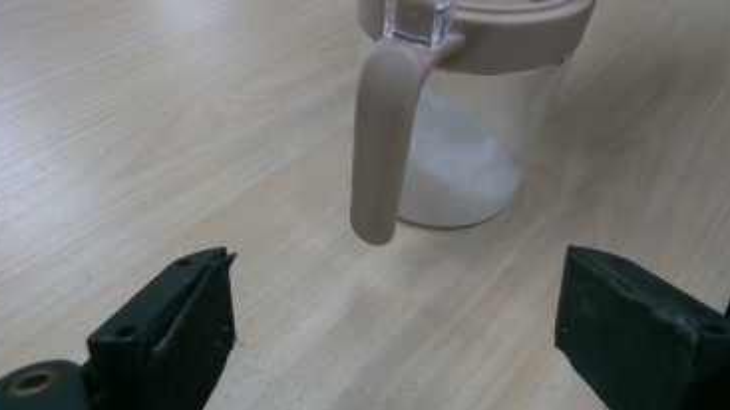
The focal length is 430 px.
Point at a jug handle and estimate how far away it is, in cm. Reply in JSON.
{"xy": [398, 64], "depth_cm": 11.3}
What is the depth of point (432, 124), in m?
0.152
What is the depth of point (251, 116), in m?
0.241
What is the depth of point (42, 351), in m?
0.150
